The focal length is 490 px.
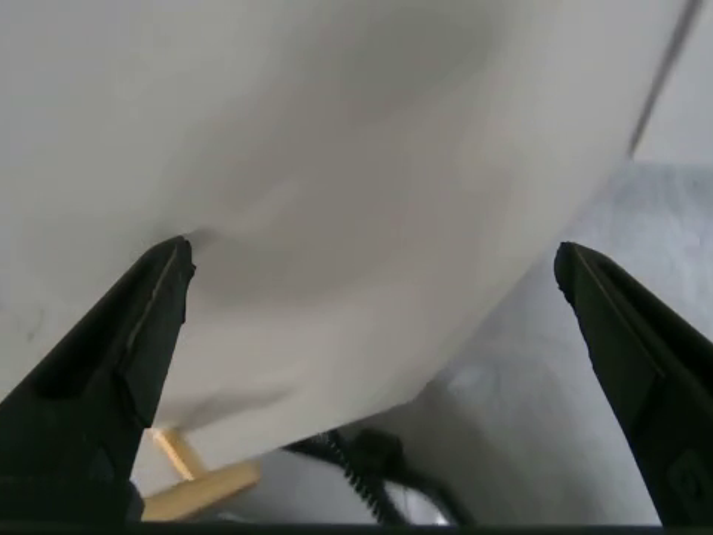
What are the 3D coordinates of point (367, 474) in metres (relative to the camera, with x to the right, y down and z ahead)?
(0.011, 0.212, 0.499)

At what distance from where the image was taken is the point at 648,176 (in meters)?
0.660

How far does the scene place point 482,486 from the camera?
2.260 feet

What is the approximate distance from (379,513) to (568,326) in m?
0.359

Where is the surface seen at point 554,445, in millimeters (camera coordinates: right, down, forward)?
(264, 237, 656)

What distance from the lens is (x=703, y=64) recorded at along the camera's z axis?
1.239ft

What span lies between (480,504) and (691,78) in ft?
1.866

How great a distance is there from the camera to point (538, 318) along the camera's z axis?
2.242 ft

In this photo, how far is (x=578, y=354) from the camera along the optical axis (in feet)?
2.156

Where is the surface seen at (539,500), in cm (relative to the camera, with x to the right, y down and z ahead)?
(24.8, 31.5, 66.5)

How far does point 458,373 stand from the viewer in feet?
2.349

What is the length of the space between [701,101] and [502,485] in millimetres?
520

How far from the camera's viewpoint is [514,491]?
674 millimetres

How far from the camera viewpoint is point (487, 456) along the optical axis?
26.98 inches

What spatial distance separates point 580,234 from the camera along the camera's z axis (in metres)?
0.676
